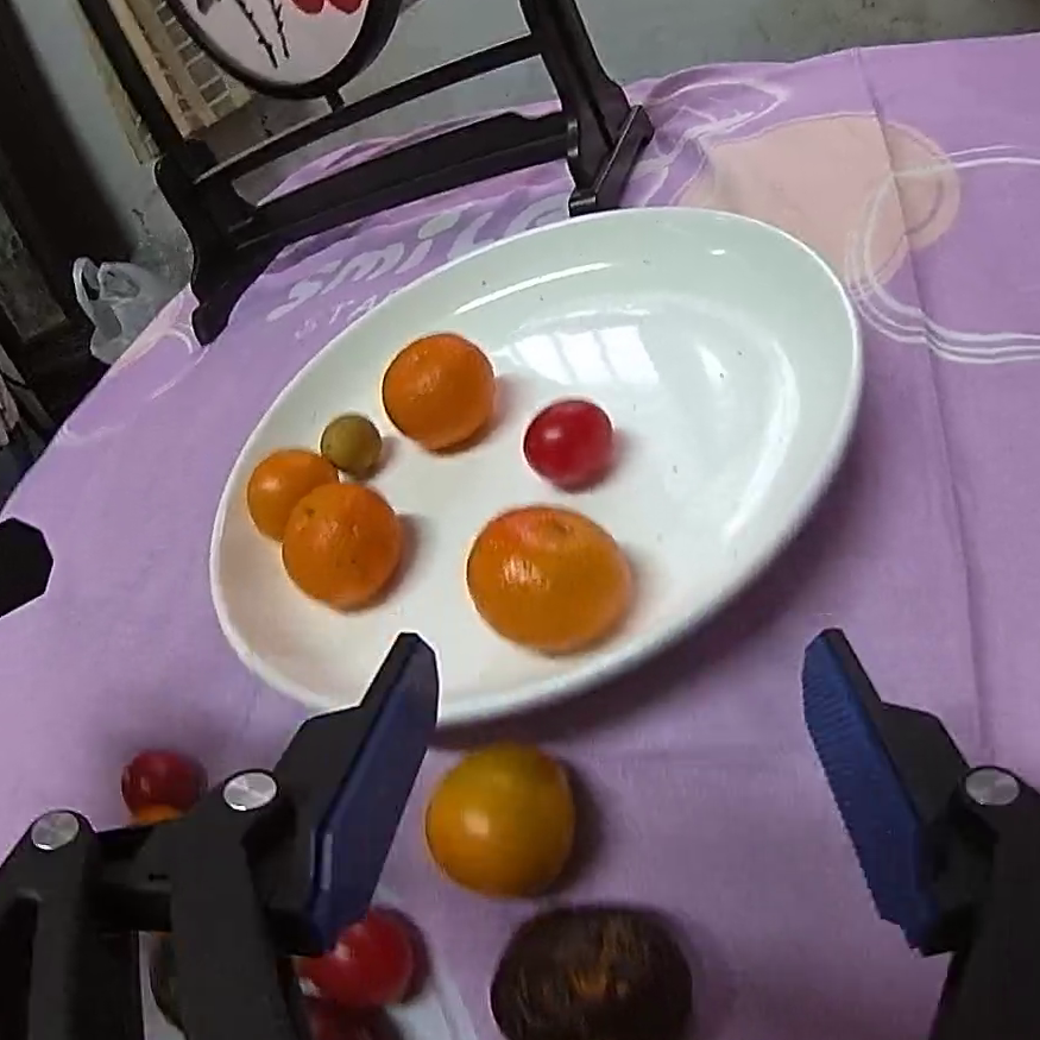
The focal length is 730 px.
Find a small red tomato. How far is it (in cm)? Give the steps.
Location: (571, 437)
Edges: (568, 399), (568, 489)
Size in the image = 489 - 399 = 90 px
Actual size ≈ 2.9 cm
Depth = focal length * actual size / size in the image = 730 * 2.9 / 90 = 23.5 cm
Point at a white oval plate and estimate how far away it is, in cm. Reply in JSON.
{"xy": [708, 329], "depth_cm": 28.7}
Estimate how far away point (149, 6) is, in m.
0.83
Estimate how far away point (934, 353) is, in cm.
23.7
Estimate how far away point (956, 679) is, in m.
0.16
